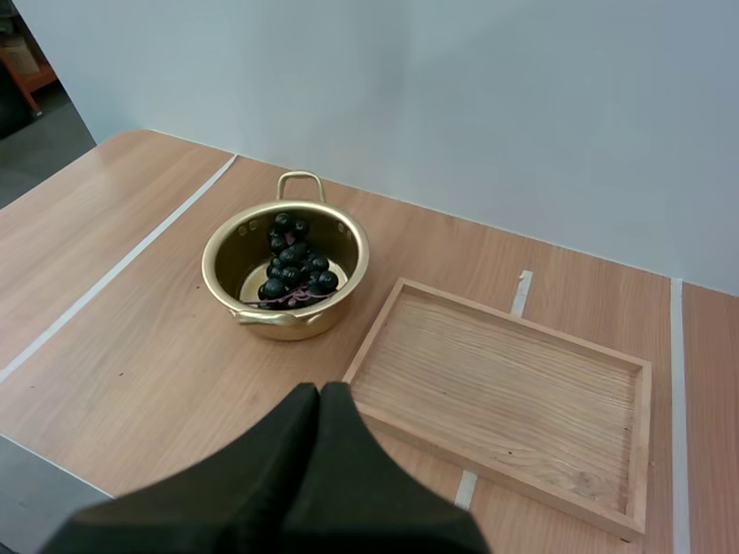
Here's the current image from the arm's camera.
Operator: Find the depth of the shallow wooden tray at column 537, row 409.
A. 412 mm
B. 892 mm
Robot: A.
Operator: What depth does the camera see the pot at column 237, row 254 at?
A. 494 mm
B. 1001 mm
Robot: A.
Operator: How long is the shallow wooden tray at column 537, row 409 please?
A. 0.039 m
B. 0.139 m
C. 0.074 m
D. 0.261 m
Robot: D.
